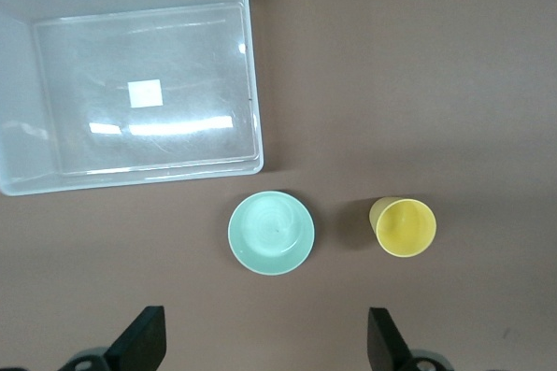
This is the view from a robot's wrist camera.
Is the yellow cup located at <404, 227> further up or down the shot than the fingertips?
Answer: up
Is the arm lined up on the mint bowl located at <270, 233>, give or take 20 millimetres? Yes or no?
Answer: no
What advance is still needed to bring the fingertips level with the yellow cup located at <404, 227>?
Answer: 36.5 centimetres
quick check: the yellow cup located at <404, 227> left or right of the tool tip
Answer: right
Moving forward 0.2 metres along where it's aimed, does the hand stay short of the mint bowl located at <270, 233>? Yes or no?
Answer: yes
